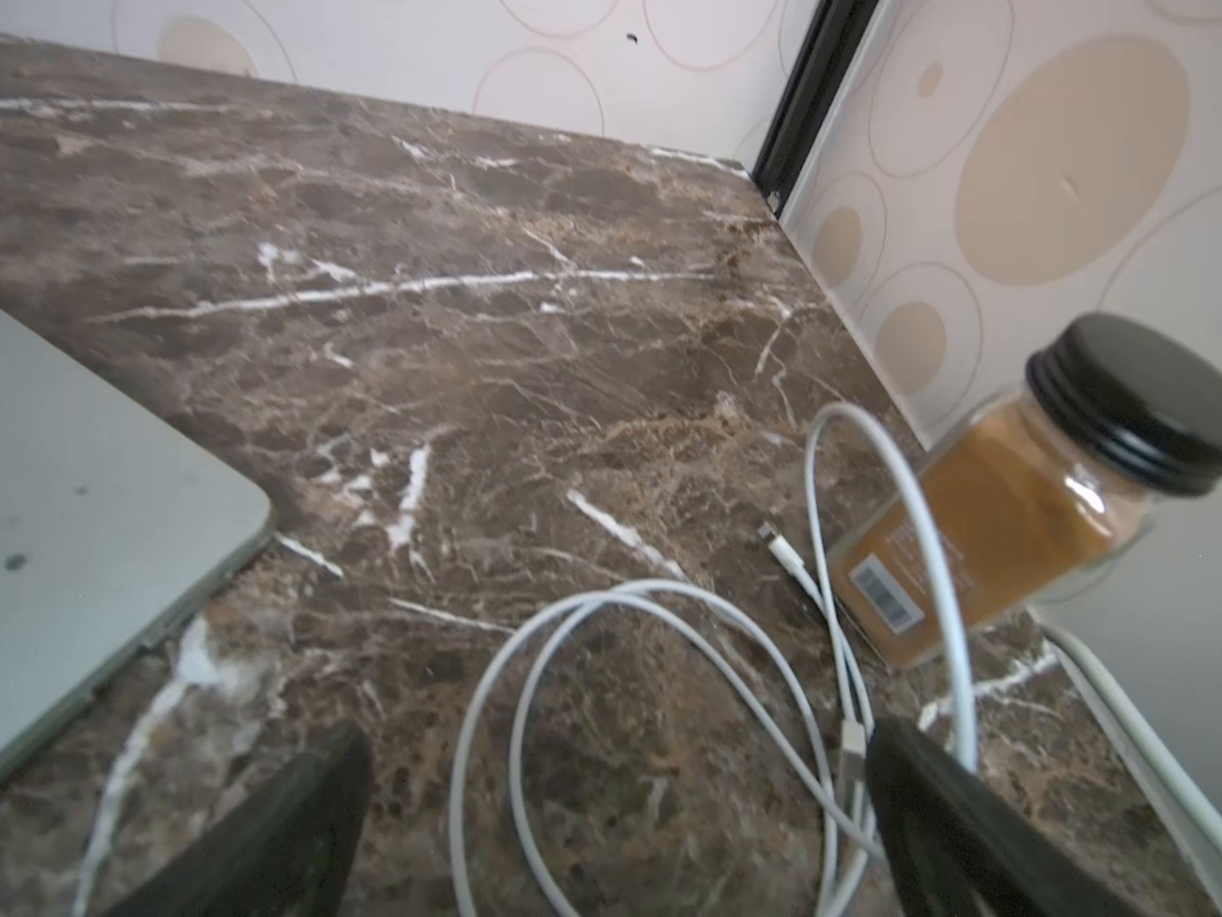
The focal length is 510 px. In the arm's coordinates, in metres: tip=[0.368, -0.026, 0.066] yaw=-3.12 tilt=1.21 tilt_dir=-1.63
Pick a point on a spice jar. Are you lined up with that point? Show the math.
Spice jar: pixel (1126, 425)
Going straight down, the gripper lands at: (576, 805)
Error right in the picture ≈ 0.095 m
Error up in the picture ≈ 0.050 m
Picture right, in the arm's axes = (cos(yaw), sin(yaw)) = (cos(-3.12), sin(-3.12)) = (-1.000, -0.022)
Picture up, in the arm's axes = (-sin(yaw), cos(yaw)) = (0.022, -1.000)
Move = error right × picture right + error up × picture up = 0.095 × (-1.000, -0.022) + 0.050 × (0.022, -1.000) = (-0.094, -0.052) m
Target = tip + move = (0.368, -0.026) + (-0.094, -0.052) = (0.274, -0.078) m
Distance to move = √((-0.094)² + (-0.052)²) = 0.107 m
Lined up (within 0.02 m)? 0.107 ≥ 0.02, so no
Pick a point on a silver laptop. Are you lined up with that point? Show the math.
Silver laptop: pixel (67, 526)
Going straight down, the gripper lands at: (576, 805)
Error right in the picture ≈ -0.139 m
Error up in the picture ≈ 0.048 m
Picture right, in the arm's axes = (cos(yaw), sin(yaw)) = (cos(-3.12), sin(-3.12)) = (-1.000, -0.022)
Picture up, in the arm's axes = (-sin(yaw), cos(yaw)) = (0.022, -1.000)
Move = error right × picture right + error up × picture up = -0.139 × (-1.000, -0.022) + 0.048 × (0.022, -1.000) = (0.140, -0.045) m
Target = tip + move = (0.368, -0.026) + (0.140, -0.045) = (0.508, -0.071) m
Distance to move = √(0.140² + (-0.045)²) = 0.147 m
Lined up (within 0.02 m)? 0.147 ≥ 0.02, so no
